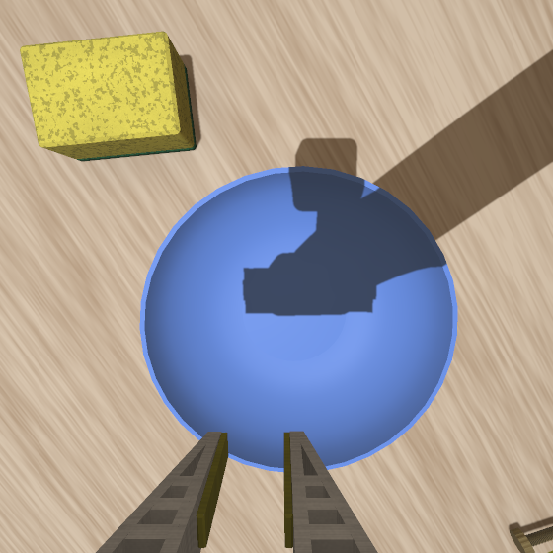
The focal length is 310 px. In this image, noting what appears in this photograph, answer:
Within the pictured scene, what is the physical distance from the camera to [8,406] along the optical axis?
10.01 inches

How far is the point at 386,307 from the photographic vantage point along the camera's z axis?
22.9 centimetres

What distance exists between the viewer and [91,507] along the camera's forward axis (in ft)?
0.88

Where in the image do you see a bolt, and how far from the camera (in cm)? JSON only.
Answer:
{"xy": [530, 539], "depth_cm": 25.9}

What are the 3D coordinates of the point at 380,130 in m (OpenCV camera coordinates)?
(0.075, -0.105, 0.222)

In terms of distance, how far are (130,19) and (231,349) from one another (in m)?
0.24

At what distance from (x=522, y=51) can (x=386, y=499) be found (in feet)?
1.18

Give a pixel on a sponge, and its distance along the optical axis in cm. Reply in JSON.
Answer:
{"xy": [110, 97], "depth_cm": 18.1}

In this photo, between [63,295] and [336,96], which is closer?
[336,96]

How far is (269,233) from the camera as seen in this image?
223 mm

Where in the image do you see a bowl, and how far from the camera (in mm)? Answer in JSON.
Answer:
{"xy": [299, 316], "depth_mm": 238}

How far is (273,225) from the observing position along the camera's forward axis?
0.722 ft

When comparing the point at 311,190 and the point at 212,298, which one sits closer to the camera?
the point at 311,190

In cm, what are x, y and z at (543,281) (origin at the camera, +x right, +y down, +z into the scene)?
(20.6, 0.4, 23.8)

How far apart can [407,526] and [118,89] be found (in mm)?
400

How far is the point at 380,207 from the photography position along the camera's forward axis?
193 mm

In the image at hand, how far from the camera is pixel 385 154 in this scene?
0.736 ft

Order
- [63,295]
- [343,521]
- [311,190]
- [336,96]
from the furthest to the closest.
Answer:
[63,295], [336,96], [311,190], [343,521]

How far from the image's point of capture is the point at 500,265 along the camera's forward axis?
23.6 centimetres

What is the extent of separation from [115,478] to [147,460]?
0.03 meters
